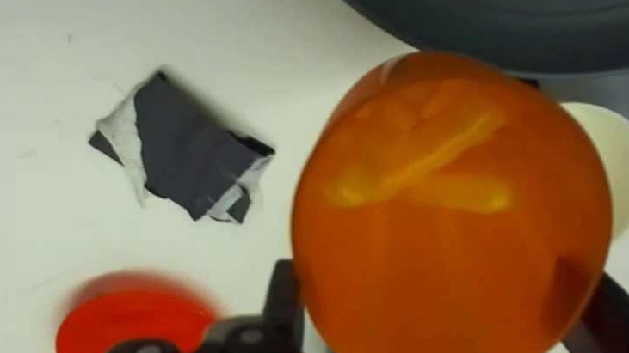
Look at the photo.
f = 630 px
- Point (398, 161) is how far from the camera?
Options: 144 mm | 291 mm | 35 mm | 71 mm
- 144 mm
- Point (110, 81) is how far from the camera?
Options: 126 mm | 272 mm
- 272 mm
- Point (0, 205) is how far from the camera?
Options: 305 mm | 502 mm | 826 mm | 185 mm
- 305 mm
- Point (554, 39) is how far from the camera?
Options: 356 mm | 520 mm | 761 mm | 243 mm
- 243 mm
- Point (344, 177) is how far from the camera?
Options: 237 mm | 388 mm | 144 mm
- 144 mm
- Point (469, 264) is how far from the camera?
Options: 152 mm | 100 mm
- 152 mm
